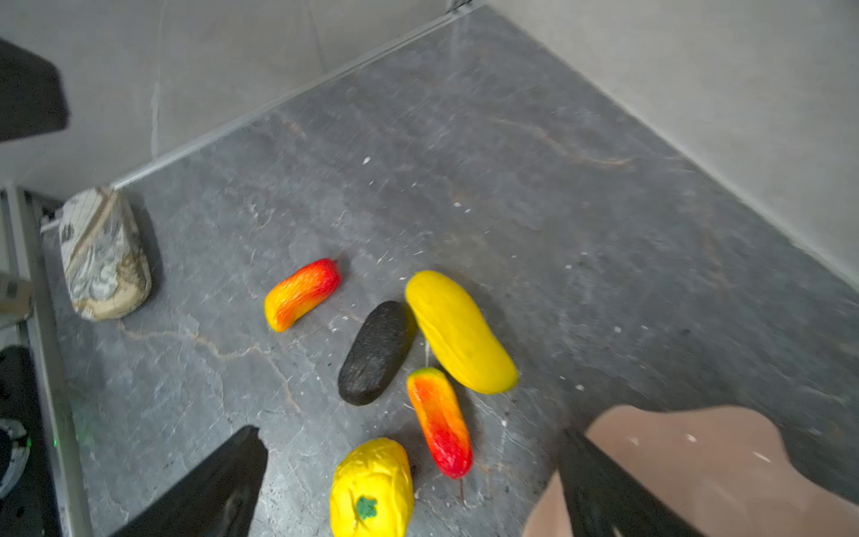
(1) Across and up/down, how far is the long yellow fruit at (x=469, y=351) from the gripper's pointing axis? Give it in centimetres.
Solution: right 4.6 cm; down 8.6 cm
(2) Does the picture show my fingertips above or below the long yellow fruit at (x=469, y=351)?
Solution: below
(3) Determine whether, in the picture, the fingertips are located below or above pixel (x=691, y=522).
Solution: above
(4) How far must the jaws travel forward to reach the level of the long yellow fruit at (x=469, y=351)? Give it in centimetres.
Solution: 13.2 cm
